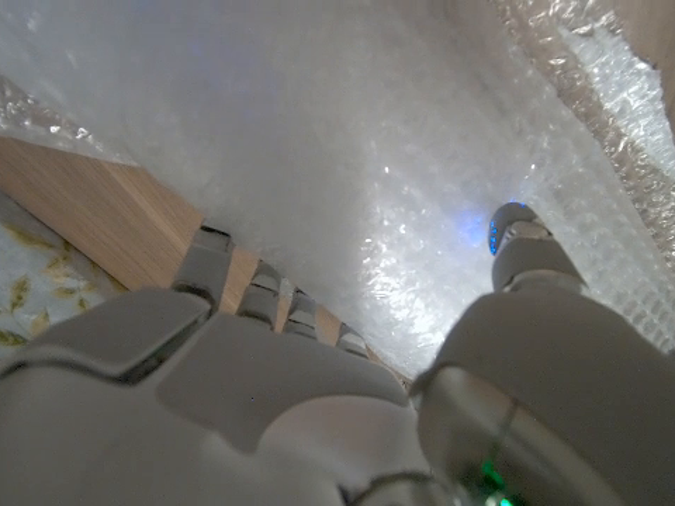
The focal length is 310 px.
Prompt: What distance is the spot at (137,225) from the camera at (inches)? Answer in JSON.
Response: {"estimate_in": 12.6}

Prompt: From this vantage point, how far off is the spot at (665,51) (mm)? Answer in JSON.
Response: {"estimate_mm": 138}

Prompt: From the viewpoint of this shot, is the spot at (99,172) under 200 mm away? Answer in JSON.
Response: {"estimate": false}

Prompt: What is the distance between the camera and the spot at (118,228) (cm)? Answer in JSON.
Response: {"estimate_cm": 33.2}

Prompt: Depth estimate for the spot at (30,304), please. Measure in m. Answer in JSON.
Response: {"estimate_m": 0.326}

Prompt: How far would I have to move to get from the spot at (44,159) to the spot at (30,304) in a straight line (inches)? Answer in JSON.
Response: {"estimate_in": 6.2}

